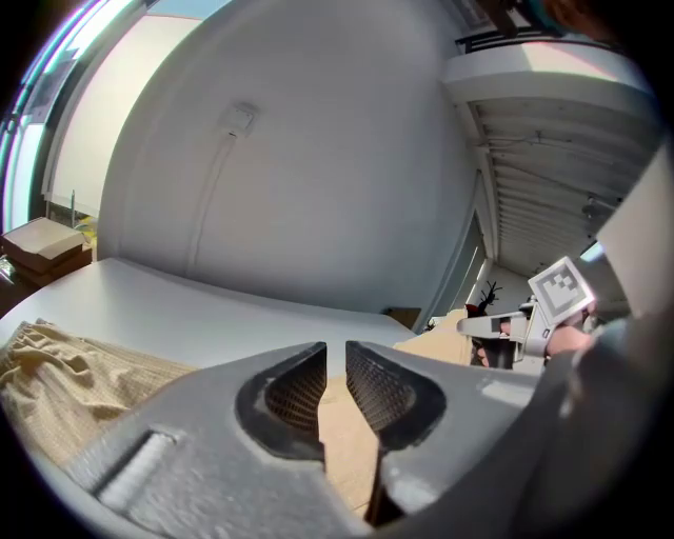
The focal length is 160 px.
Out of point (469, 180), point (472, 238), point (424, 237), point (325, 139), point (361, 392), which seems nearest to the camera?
point (361, 392)

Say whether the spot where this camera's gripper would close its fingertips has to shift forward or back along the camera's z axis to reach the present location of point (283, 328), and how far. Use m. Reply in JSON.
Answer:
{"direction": "forward", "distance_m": 0.277}

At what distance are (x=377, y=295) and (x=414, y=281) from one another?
40.3cm

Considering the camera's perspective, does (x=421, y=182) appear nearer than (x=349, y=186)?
No

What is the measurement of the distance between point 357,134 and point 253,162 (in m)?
0.42

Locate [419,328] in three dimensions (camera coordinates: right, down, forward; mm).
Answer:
(947, 719, 1581)

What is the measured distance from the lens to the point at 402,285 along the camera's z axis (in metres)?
1.05

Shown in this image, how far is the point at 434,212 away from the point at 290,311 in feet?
3.62

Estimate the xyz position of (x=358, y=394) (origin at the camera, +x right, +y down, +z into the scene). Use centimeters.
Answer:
(1.6, 8.7, 8.8)

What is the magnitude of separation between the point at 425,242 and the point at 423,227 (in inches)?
5.10

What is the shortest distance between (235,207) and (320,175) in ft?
1.03

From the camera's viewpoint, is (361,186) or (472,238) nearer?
(361,186)

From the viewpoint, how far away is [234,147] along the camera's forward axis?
36.5 centimetres

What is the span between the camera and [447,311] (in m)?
2.63

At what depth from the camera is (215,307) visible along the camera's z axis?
1.109 ft

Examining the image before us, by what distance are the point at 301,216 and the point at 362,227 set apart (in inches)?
11.37

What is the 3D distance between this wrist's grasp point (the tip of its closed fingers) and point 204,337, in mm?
310

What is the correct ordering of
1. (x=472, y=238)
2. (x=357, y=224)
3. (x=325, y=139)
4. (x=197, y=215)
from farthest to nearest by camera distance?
(x=472, y=238) > (x=357, y=224) > (x=325, y=139) > (x=197, y=215)

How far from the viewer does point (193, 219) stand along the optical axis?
374mm

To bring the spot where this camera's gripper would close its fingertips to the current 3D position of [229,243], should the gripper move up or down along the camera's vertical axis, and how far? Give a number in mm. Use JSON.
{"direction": "up", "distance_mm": 122}

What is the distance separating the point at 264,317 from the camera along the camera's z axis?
1.306 ft

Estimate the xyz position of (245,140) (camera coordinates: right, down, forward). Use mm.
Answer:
(-272, -382, 372)

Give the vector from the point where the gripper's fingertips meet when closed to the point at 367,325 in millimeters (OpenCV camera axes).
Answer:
(115, 181, 469)

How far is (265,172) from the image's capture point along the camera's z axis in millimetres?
439

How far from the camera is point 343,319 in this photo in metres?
0.57

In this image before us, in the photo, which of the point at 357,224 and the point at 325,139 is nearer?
the point at 325,139

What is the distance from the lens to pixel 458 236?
4.540ft
